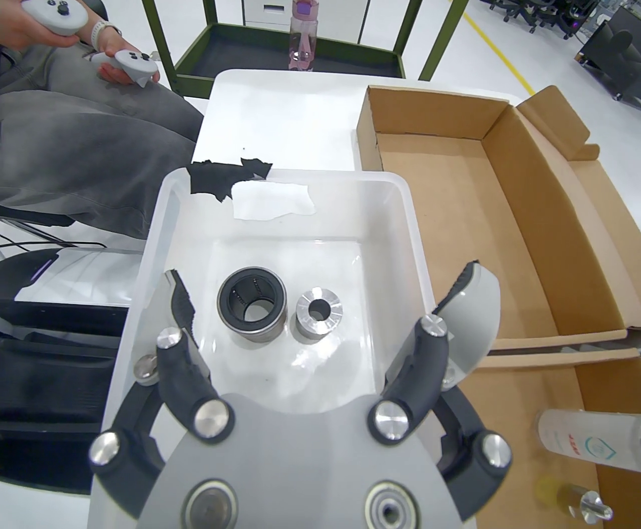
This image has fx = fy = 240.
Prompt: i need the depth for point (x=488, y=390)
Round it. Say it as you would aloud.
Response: twenty-two centimetres

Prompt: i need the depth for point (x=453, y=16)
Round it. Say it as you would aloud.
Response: forty-three centimetres

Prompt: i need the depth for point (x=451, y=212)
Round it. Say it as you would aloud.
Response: thirty-one centimetres

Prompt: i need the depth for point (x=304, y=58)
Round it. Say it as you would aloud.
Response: sixty-nine centimetres

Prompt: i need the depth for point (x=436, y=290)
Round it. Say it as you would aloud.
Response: twenty-six centimetres

